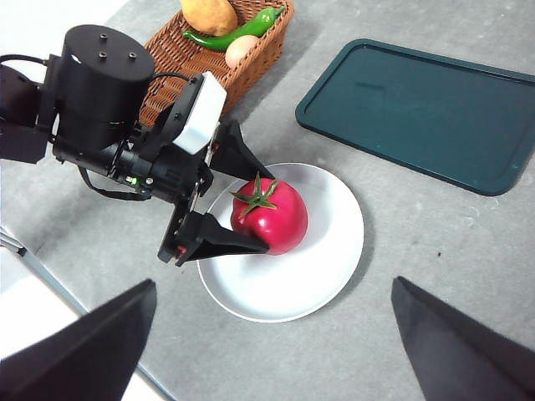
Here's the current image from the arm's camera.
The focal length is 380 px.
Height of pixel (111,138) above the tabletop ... 8 inches.
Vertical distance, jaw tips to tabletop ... 10 inches.
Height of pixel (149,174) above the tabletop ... 6 inches.
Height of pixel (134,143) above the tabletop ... 7 inches.
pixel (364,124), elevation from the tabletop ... 0 inches.
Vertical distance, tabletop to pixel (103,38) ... 10 inches.
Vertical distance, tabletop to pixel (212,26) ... 2 inches.
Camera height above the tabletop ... 15 inches.
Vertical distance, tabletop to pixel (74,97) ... 9 inches.
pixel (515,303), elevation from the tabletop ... 0 inches.
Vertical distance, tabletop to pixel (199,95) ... 8 inches.
